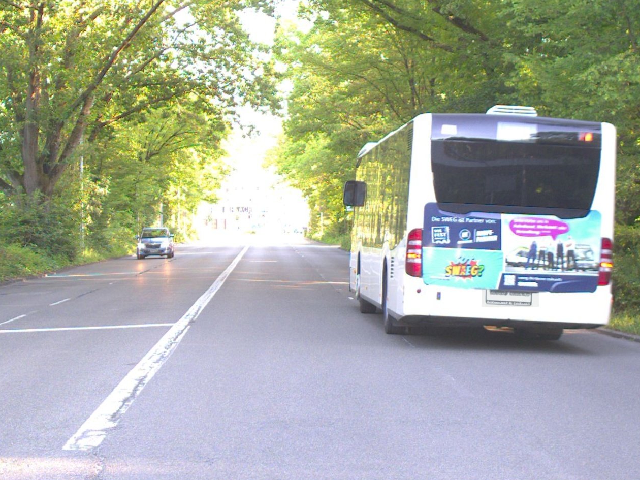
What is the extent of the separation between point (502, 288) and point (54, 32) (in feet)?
147

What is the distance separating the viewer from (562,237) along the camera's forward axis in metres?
20.5

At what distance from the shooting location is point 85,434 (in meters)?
12.5

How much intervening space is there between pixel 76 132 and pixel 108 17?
4704 millimetres

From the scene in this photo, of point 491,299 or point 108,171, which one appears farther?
point 108,171

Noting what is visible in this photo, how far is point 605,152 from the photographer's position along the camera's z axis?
67.3 ft

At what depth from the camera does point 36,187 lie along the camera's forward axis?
213 ft

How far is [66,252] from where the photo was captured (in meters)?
65.2

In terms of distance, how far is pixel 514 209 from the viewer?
807 inches

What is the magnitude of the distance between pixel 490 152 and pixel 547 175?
2.37 ft

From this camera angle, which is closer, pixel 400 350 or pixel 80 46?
pixel 400 350

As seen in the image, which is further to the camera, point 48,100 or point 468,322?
point 48,100

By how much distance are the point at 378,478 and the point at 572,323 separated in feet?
34.0

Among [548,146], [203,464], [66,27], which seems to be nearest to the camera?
[203,464]

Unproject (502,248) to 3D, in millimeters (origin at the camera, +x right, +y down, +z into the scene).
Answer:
(2139, 103, 20503)

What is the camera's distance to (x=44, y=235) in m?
64.0

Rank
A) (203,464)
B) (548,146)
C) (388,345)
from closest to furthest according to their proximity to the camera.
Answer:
(203,464), (548,146), (388,345)

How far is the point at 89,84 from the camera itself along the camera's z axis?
6468 centimetres

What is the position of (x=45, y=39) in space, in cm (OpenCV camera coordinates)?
(-993, -720, 6261)

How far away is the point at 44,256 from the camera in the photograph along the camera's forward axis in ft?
188

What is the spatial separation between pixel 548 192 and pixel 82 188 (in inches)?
2101

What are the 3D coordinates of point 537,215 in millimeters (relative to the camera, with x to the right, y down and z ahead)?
(2542, -285, 20490)

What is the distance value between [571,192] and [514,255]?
3.27 feet
